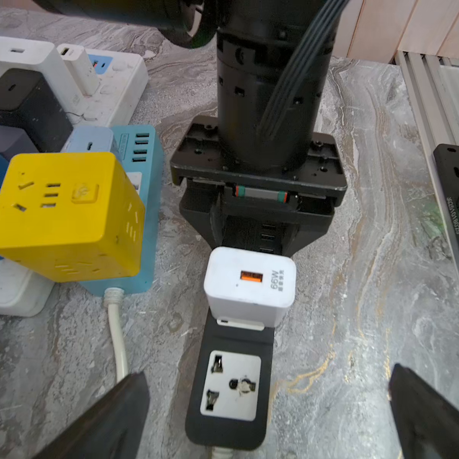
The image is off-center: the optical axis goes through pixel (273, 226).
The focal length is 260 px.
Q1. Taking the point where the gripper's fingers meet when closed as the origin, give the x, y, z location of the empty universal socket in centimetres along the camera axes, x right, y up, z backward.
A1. -2.5, -4.1, -7.2

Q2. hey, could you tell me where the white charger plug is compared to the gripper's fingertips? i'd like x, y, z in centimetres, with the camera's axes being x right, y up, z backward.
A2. -1.0, 2.4, -4.7

